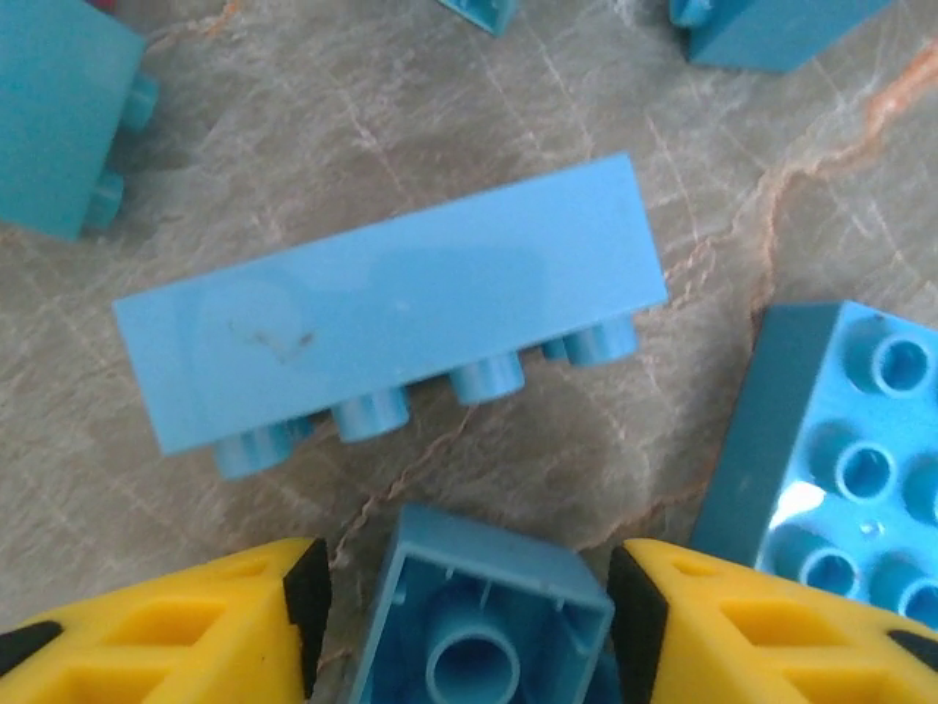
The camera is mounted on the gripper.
[request] how wide would u say the light blue brick @ 330,323 is
Answer in millimeters. Reply in plain English.
[reply] Just about 19 millimetres.
[request] Tell me how far into the scene the light blue brick @ 330,323 sits, measured from the camera. Answer in millimeters. Reply in plain English.
[reply] Close to 67 millimetres.
[request] distance from camera to the teal lego @ 74,84? Answer in millimeters. Reply in plain English.
[reply] The teal lego @ 74,84 sits about 77 millimetres away.
[request] Give me the longest visible dimension of the light blue brick @ 330,323. Answer in millimeters. Reply in plain English.
[reply] It measures roughly 63 millimetres.
